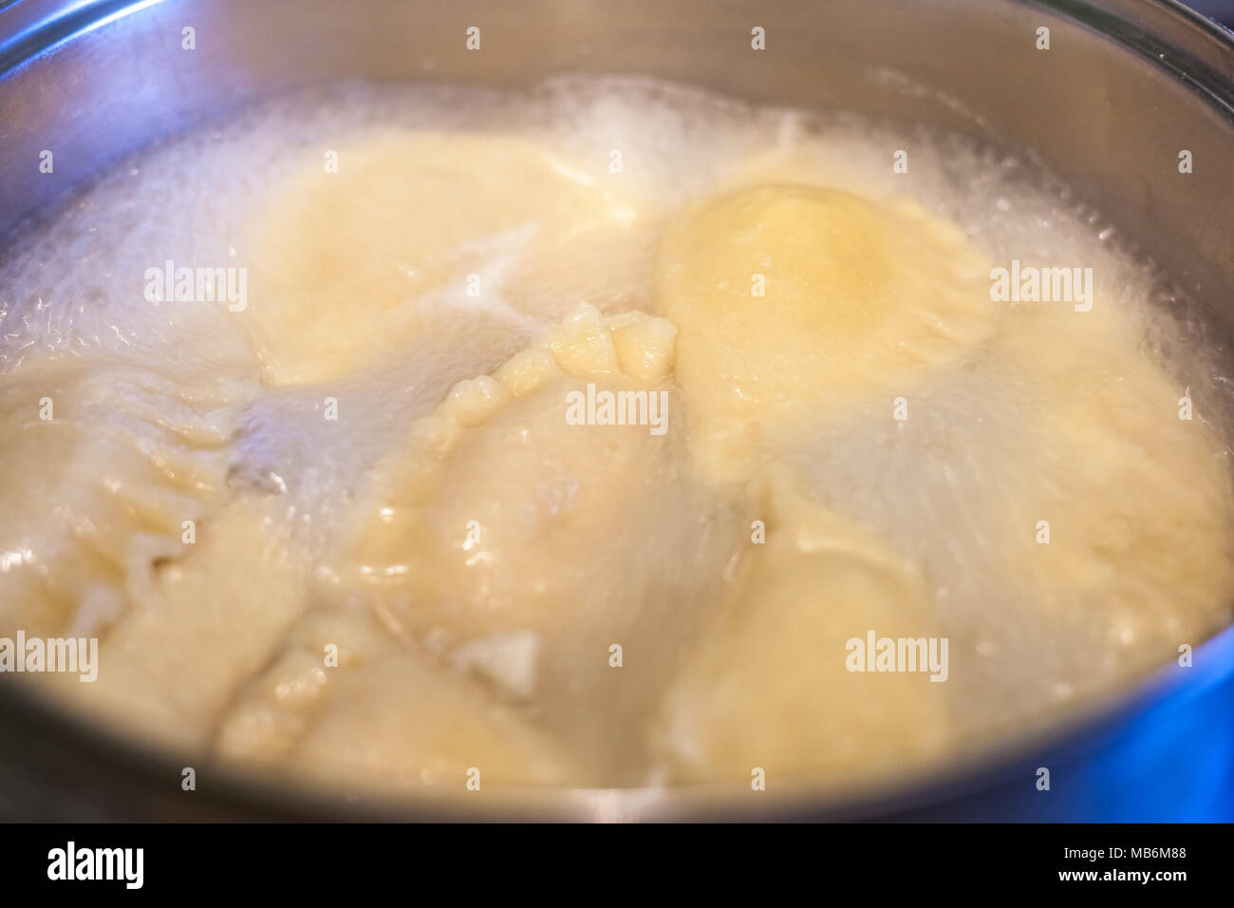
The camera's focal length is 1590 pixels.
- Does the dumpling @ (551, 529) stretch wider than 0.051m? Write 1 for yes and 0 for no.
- 1
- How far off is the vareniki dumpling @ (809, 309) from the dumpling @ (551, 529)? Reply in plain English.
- Straight line: 0.065m.
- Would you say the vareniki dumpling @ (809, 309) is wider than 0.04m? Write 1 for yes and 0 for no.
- 1
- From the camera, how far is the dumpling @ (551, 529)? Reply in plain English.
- It's roughly 0.276m from the lens.
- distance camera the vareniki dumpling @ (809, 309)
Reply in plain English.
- It's about 0.297m away.
